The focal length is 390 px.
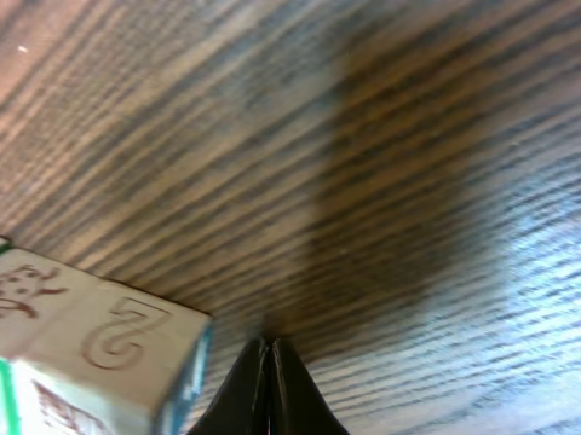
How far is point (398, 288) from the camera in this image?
0.083 metres

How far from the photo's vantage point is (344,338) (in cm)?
9.1

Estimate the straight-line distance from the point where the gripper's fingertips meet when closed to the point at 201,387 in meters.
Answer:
0.027

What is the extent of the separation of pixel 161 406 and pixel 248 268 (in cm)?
3.3

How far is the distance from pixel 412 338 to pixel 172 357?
53mm

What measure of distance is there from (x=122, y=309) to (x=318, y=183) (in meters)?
0.057

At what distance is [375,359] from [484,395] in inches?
0.97

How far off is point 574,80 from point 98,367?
0.329 ft

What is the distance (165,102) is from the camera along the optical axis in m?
0.077

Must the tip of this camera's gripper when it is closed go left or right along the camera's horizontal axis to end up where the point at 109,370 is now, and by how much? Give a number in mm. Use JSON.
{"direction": "left", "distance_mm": 32}

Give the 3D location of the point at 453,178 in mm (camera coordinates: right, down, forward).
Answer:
(29, -7, 72)

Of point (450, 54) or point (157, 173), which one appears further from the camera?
point (157, 173)

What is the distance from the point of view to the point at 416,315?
85 millimetres

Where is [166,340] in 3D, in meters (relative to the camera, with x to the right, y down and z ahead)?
(-0.029, 0.028, 0.088)

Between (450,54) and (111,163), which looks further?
(111,163)

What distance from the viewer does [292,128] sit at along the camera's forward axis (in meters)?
0.074

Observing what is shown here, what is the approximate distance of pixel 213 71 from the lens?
0.239ft

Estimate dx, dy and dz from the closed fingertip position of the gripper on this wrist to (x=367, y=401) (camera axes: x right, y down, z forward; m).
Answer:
(0.025, 0.011, 0.003)

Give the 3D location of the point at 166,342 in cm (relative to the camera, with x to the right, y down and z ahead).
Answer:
(-2.8, 2.9, 8.8)

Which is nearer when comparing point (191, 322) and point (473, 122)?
point (473, 122)

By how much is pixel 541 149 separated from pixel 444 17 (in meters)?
0.027

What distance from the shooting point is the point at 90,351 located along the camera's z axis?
8.2cm

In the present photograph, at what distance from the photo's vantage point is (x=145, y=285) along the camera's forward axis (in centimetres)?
9.8

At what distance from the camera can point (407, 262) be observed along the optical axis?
8.1 centimetres
